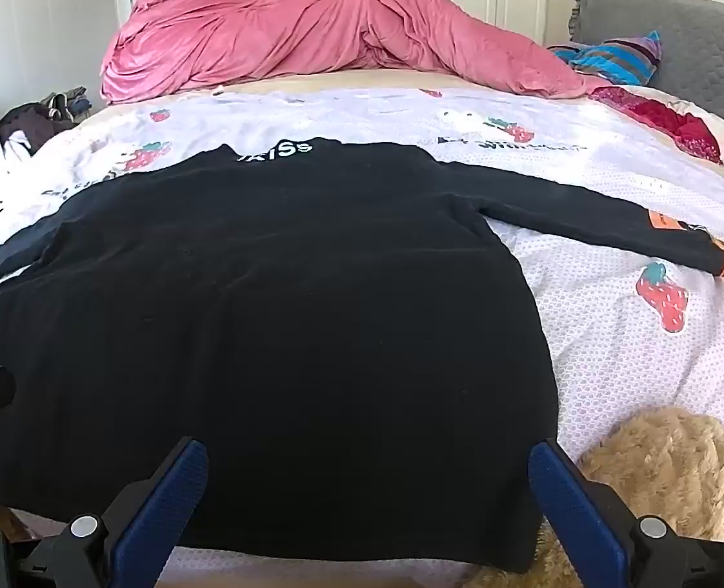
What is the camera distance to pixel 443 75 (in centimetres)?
115.2

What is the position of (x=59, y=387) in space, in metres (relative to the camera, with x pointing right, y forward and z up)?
(-0.190, 0.189, -0.053)

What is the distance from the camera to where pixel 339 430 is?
0.184 metres

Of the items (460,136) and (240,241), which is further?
(460,136)

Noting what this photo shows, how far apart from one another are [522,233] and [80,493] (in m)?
0.362

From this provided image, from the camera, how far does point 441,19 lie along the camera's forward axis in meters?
1.098

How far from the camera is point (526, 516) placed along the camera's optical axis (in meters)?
0.157

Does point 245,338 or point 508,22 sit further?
point 508,22

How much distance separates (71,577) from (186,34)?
1.457 meters

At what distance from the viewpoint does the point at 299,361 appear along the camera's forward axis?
0.672 ft

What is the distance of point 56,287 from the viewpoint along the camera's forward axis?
0.789ft

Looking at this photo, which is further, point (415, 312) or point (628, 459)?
point (415, 312)

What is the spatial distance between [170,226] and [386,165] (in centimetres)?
22.3

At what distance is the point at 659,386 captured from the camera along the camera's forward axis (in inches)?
7.71

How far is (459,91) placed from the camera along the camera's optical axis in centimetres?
80.3

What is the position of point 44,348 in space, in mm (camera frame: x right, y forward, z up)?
(-216, 204, -30)

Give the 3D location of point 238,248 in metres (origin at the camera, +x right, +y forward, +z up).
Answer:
(-0.091, 0.283, 0.035)

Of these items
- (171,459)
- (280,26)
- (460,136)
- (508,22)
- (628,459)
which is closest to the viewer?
(171,459)

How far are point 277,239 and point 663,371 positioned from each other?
288 millimetres

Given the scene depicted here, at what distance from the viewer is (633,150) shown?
1.785ft

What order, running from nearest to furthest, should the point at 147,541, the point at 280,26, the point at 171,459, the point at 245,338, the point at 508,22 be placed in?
the point at 147,541 < the point at 171,459 < the point at 245,338 < the point at 280,26 < the point at 508,22

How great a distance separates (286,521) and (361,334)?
10.7 centimetres

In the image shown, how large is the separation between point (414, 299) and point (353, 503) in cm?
12.1
